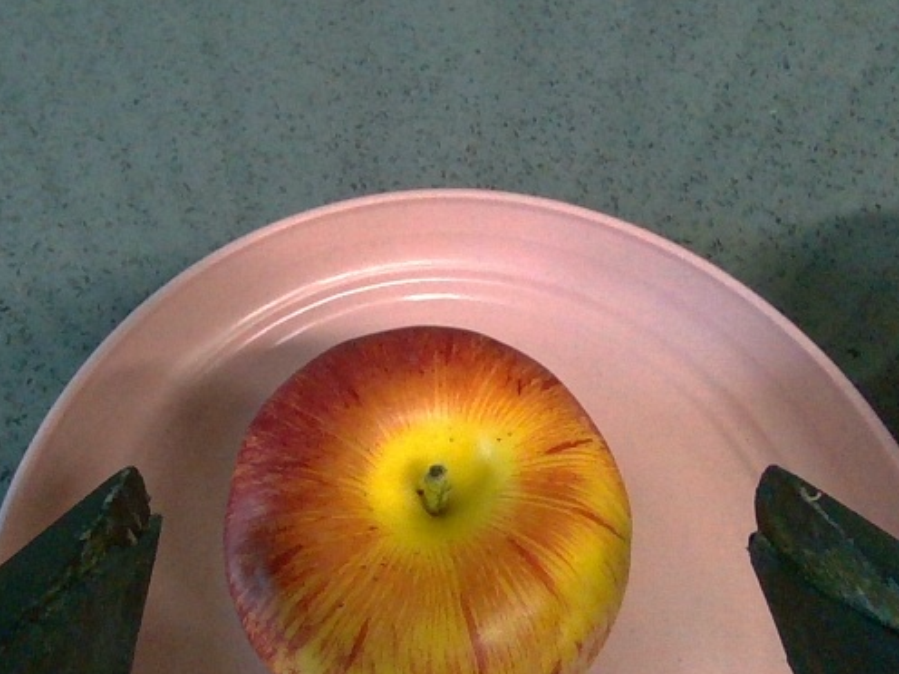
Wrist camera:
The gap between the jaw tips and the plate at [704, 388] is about 11 centimeters.
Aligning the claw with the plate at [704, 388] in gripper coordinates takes 7 centimeters to the right and 3 centimeters down.
